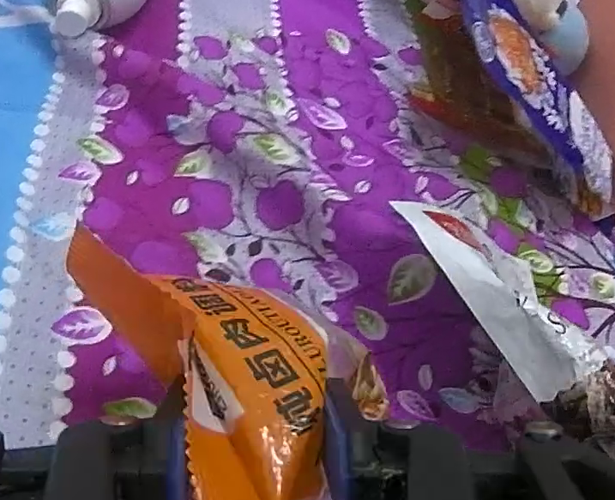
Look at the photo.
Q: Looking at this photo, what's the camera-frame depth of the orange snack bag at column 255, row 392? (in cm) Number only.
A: 13.2
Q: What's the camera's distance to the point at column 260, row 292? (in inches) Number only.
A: 6.7
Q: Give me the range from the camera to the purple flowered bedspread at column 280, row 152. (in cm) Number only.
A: 27.5
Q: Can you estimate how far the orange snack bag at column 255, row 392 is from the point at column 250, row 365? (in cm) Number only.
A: 0.8
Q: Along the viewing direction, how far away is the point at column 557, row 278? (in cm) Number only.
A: 32.5
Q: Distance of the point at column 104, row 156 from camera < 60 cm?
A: Yes
